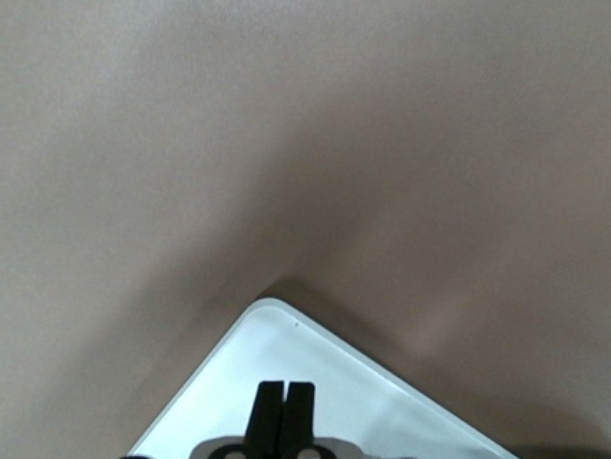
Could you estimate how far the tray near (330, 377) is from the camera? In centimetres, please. around 23.9 centimetres
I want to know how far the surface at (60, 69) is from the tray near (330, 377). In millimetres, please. around 160 millimetres
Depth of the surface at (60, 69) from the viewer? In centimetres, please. around 19.5 centimetres
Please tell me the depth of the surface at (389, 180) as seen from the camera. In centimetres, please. around 21.5 centimetres
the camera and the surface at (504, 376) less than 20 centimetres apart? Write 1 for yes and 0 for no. 0
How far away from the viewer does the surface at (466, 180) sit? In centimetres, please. around 21.7 centimetres
